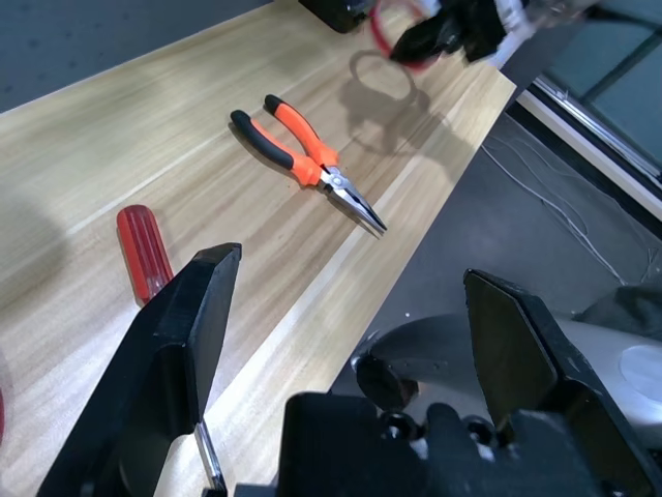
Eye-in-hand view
Quick one: pixel (426, 206) nearer the lens than pixel (49, 326)?
No.
Depth reading at pixel (594, 162)?
169 cm.
How far does the camera sit from pixel (296, 374)?
27 cm.
Give an estimate of the distance between pixel (296, 374) and pixel (422, 258).
97 cm.
